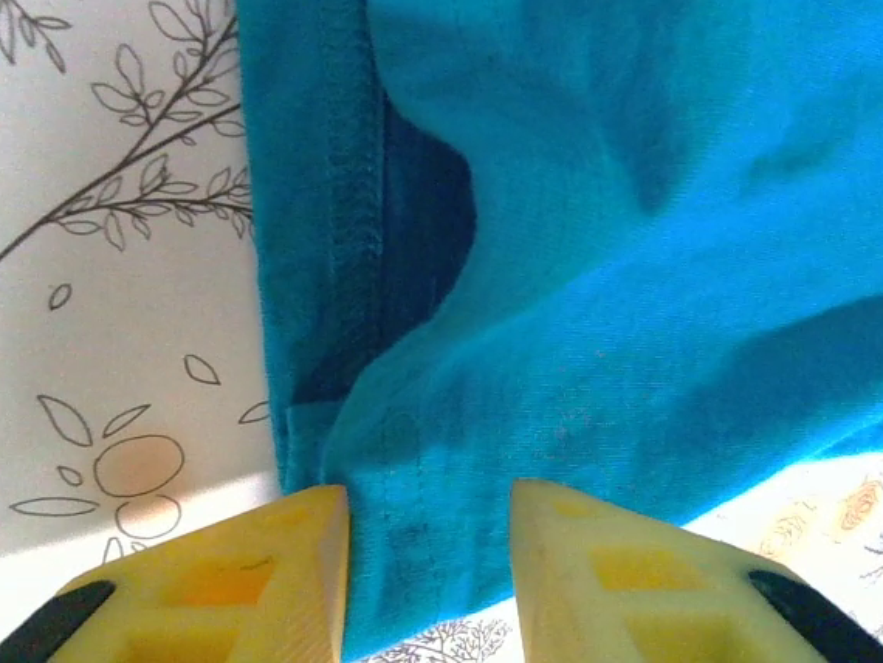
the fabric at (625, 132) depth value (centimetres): 10.1
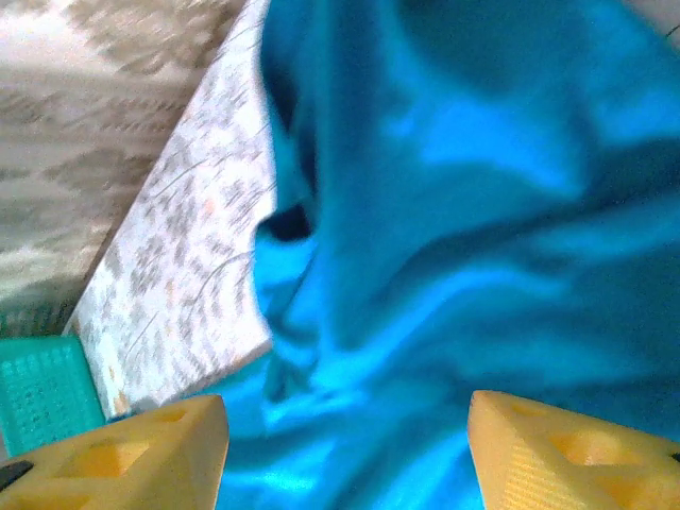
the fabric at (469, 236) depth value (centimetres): 12.1
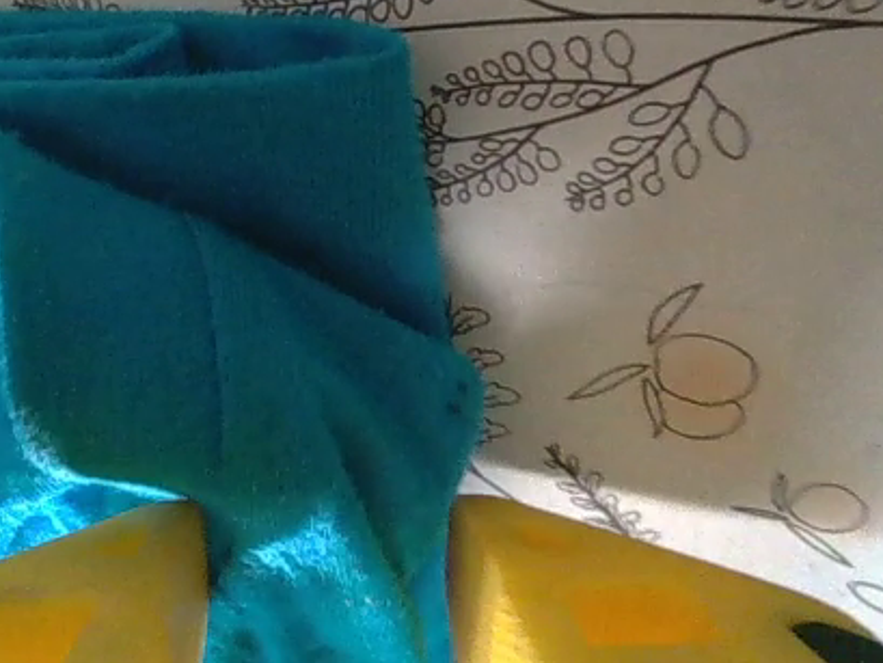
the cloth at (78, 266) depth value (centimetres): 7.6
